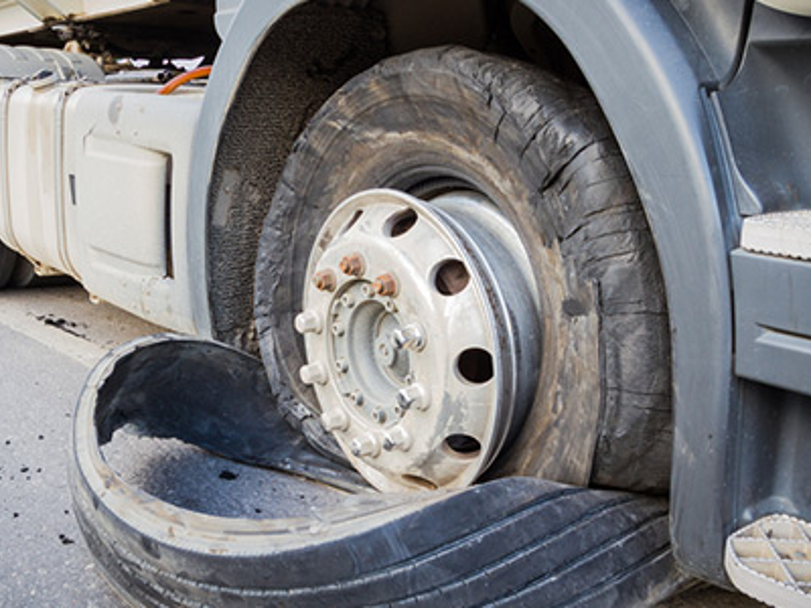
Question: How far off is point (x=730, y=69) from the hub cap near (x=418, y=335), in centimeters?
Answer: 75

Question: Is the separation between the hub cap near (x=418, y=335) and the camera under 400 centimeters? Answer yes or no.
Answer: Yes

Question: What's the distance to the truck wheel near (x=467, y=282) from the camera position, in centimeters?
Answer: 237

